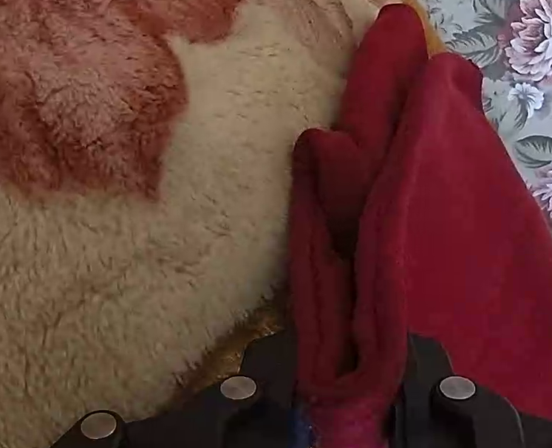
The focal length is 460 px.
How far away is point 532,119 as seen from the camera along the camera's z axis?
357 mm

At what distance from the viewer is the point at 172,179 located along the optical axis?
10.4cm

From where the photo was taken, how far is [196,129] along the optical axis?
0.377 ft

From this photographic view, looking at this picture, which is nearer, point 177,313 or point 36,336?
point 36,336

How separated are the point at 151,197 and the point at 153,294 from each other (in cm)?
2.1

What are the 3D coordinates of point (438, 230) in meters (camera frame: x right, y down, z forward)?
(0.056, 0.003, 0.150)

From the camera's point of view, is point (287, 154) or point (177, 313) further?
point (287, 154)

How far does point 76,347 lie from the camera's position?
0.256 feet

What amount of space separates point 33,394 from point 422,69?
0.198 m

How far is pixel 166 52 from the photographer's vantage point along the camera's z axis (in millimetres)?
114

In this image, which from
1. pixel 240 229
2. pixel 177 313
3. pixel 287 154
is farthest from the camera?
pixel 287 154

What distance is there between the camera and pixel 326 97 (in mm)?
170

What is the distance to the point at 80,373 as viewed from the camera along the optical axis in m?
0.077

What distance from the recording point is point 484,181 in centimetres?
17.9

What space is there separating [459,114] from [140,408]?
17.6 centimetres

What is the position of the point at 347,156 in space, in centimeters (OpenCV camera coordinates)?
(2.3, -2.2, 14.3)

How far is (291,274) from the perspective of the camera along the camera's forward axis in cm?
12.1

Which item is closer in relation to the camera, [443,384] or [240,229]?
[443,384]

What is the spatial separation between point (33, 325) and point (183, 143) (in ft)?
0.187

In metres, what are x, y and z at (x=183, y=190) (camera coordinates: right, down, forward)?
(-0.022, -0.008, 0.106)

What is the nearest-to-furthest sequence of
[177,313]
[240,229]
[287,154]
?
[177,313], [240,229], [287,154]

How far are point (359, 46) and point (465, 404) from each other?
17.2cm
